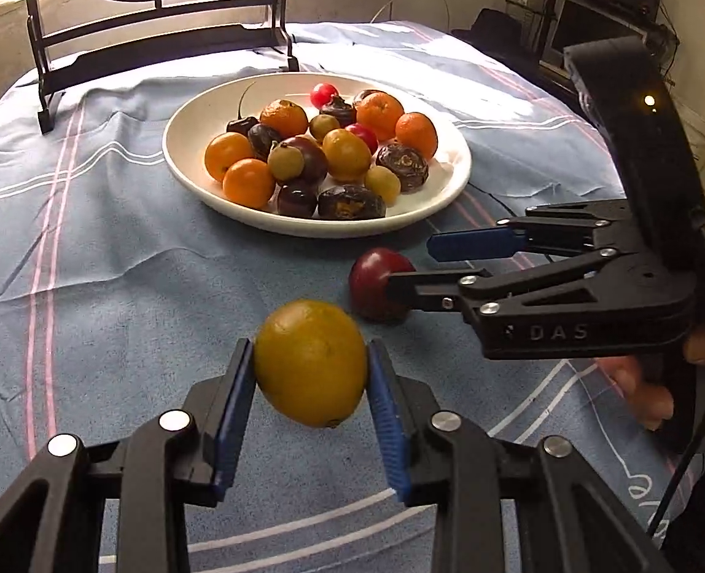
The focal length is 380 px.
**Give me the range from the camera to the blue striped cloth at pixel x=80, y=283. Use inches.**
8

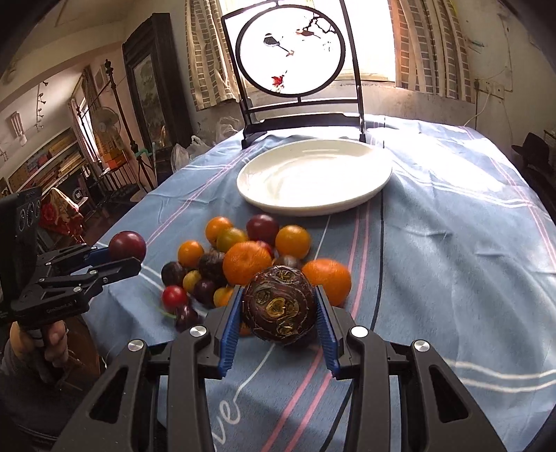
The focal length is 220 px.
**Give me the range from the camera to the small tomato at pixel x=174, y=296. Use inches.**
8

